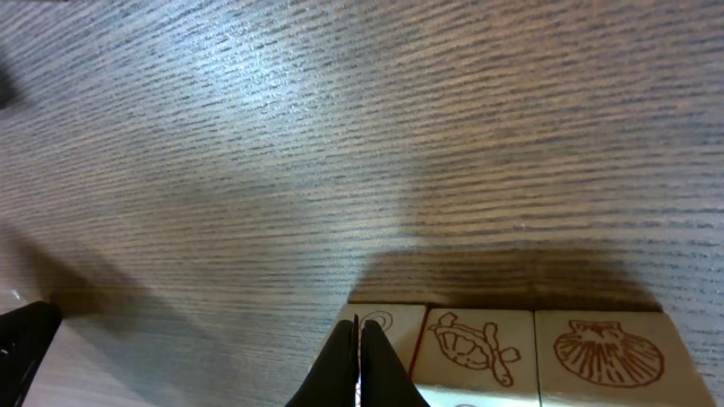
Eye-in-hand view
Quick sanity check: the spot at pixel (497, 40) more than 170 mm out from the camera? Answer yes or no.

No

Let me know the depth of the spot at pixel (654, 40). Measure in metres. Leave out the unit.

0.069

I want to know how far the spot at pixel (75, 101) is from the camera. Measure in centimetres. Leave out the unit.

13.3

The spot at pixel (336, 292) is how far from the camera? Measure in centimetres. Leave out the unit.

12.7

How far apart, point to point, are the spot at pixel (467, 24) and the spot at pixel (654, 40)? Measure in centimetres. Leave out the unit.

3.5

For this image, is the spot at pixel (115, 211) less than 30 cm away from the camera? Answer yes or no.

Yes

